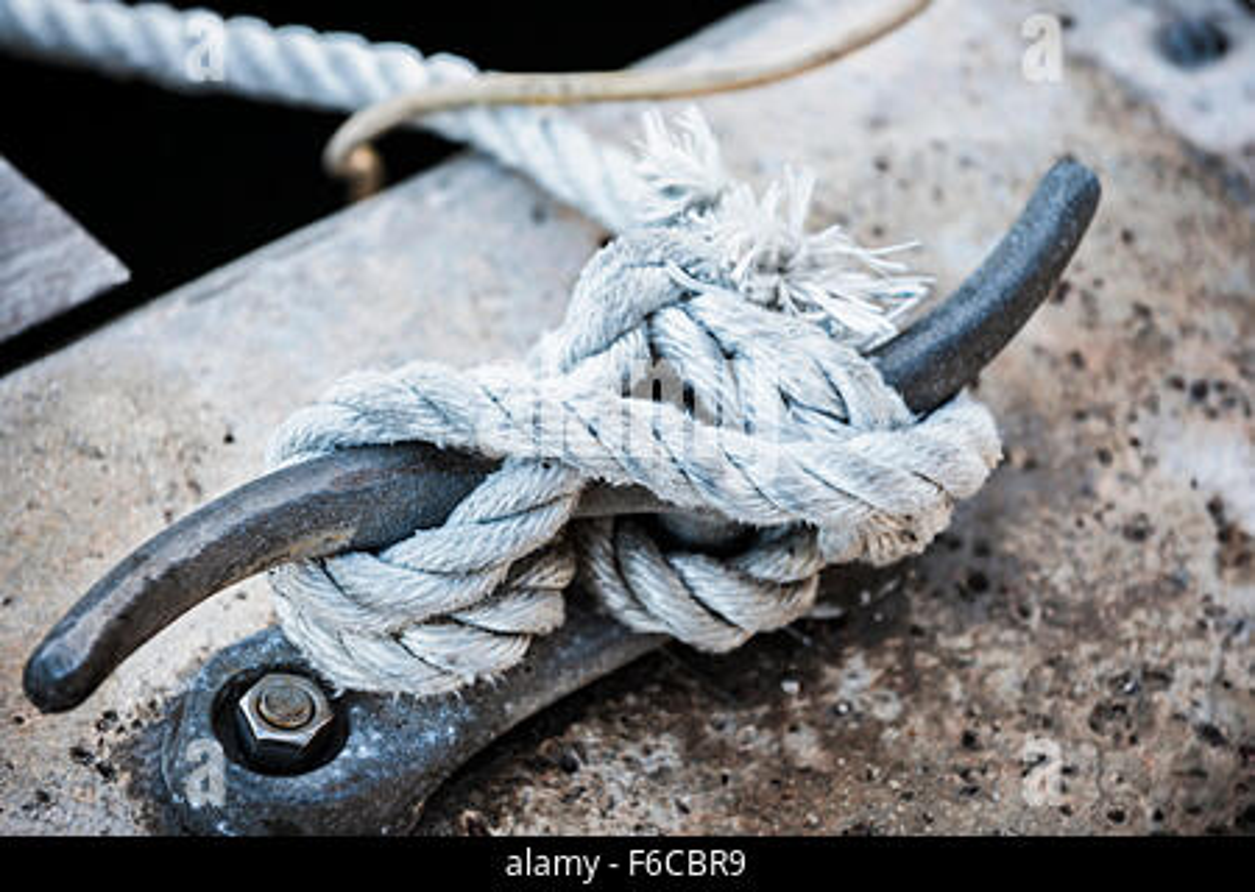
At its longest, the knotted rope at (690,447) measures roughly 8.2 inches.
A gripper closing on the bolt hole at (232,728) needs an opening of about 1.6 inches.
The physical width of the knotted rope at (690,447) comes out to 4.5 inches.
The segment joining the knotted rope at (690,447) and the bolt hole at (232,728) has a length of 6.5 inches.
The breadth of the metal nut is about 1.1 inches.
